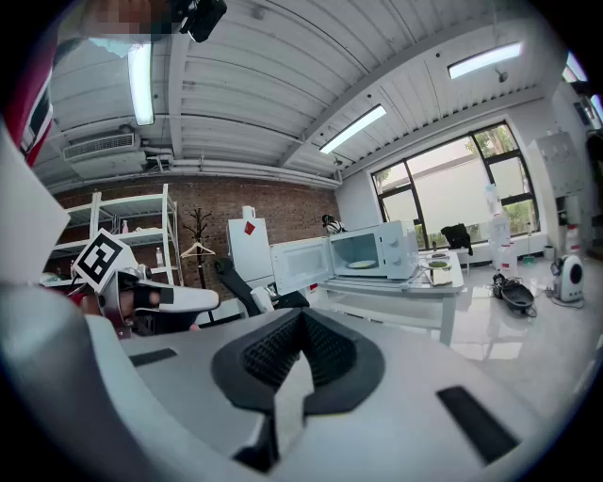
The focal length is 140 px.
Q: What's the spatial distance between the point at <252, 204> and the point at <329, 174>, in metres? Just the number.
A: 1.976
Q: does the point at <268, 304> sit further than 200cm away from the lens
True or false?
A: false
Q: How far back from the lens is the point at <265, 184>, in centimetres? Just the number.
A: 244.3
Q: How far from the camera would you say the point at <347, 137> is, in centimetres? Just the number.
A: 160.2
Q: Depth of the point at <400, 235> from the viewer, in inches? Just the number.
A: 18.1
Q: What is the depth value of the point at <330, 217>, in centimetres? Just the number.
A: 226.6
